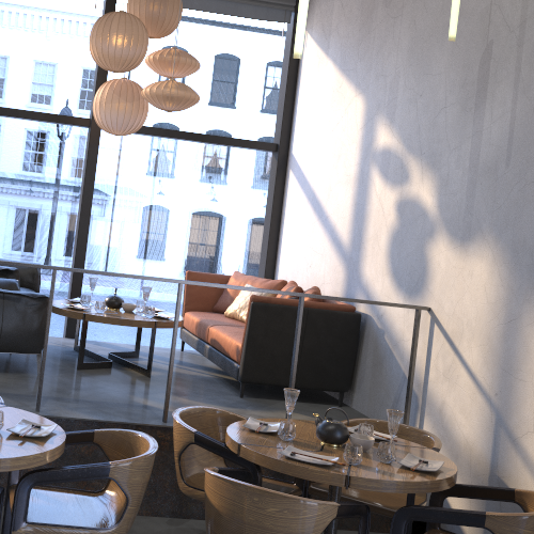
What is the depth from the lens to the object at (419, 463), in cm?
435.7
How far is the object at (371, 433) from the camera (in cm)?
491.1
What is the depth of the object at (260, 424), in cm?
476.7
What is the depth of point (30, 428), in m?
4.117
